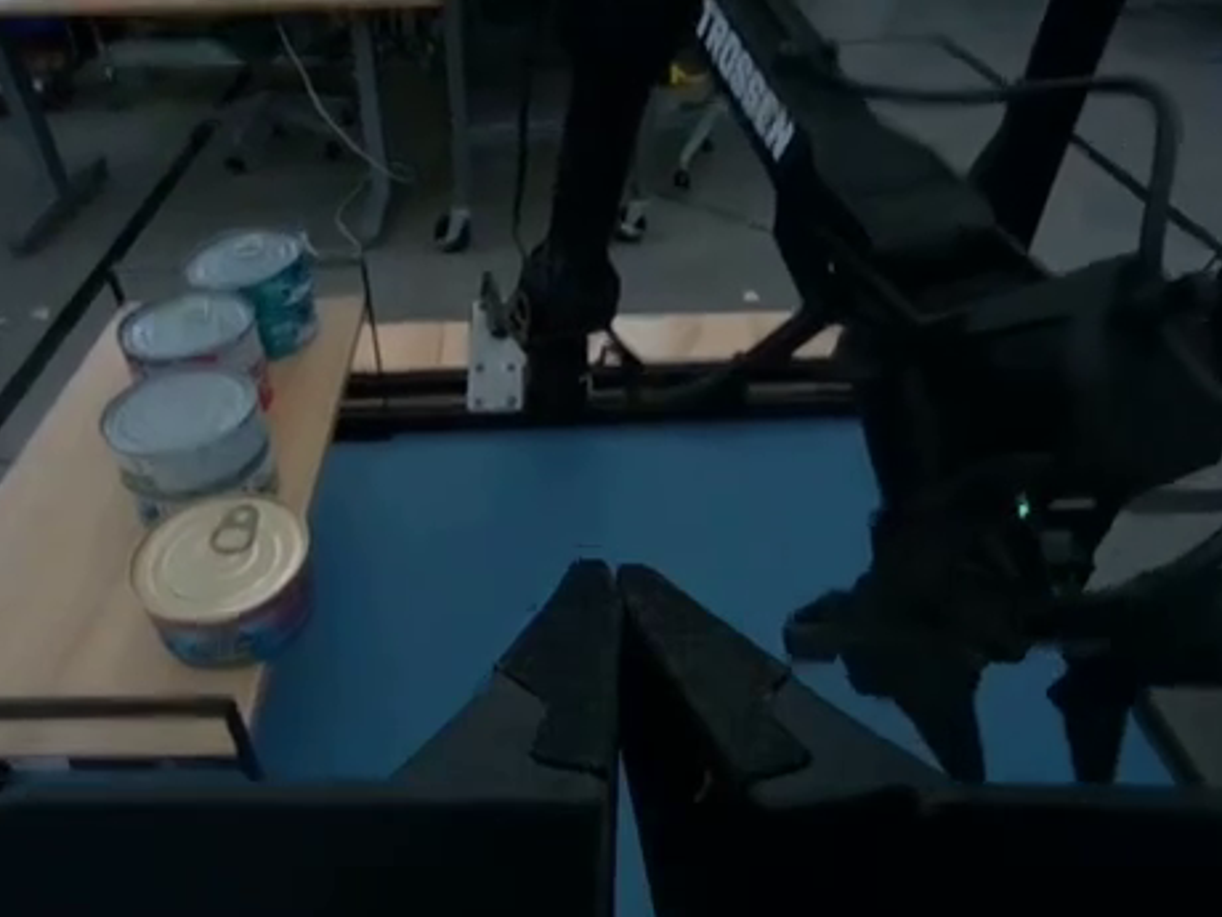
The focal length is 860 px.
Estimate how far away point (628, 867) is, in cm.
49.3
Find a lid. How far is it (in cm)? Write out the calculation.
Pixel: (221, 556)
Endpoints: (140, 599), (299, 519)
Size in the image = sqrt((299 - 140)**2 + (599 - 519)**2) = 178 px
Real size ~ 8.2 cm
Depth = focal length * real size / size in the image = 860 * 8.2 / 178 = 39.6 cm
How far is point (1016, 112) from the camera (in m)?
0.630
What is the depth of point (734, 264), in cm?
279.6
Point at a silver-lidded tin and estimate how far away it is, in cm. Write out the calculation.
Pixel: (192, 330)
Endpoints: (124, 321), (263, 353)
Size in the image = sqrt((263 - 124)**2 + (353 - 321)**2) = 143 px
Real size ~ 9.2 cm
Depth = focal length * real size / size in the image = 860 * 9.2 / 143 = 55.3 cm
